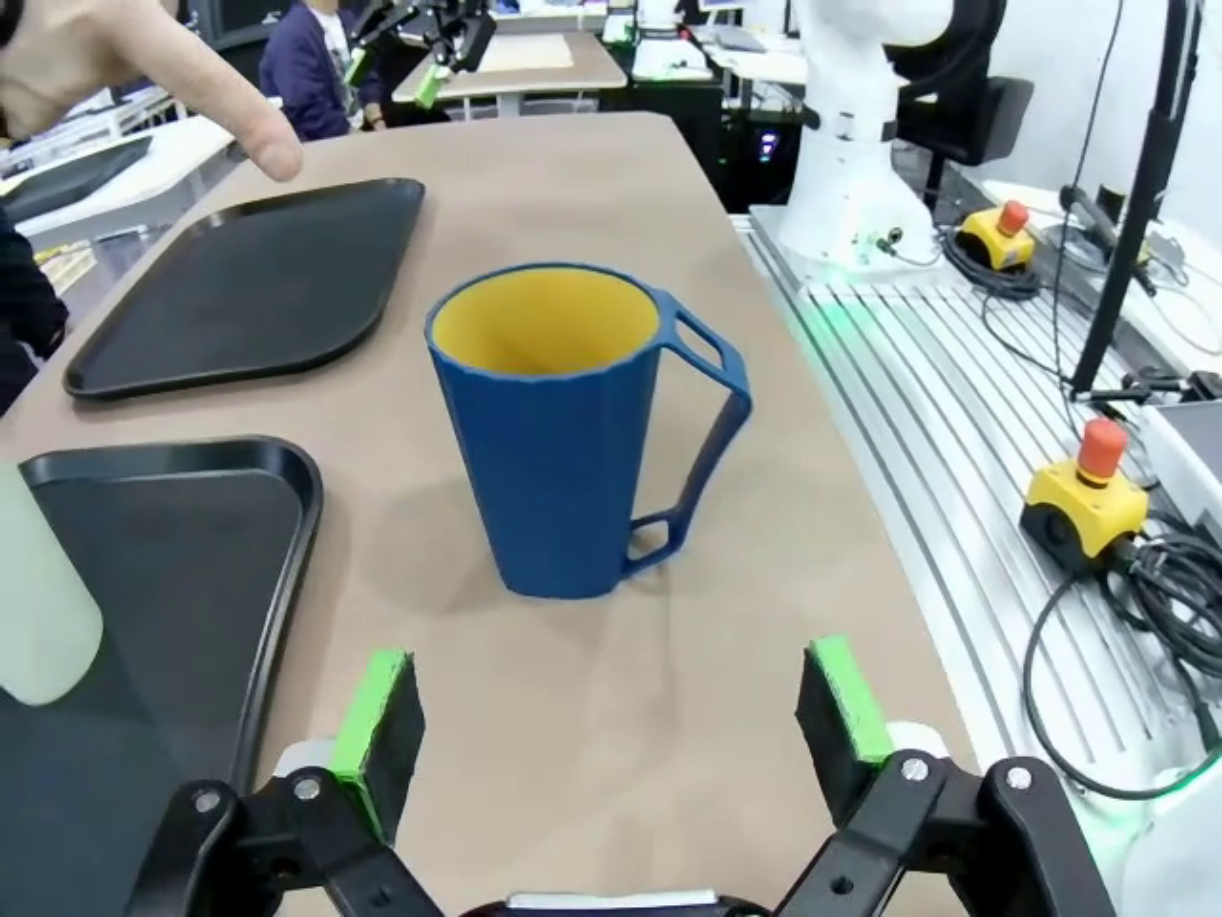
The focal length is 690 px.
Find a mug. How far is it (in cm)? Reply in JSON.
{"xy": [564, 461], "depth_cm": 22.2}
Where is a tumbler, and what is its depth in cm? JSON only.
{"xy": [39, 612], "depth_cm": 21.1}
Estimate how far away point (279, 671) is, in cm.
24.9
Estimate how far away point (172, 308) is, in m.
0.48
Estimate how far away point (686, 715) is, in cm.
24.2
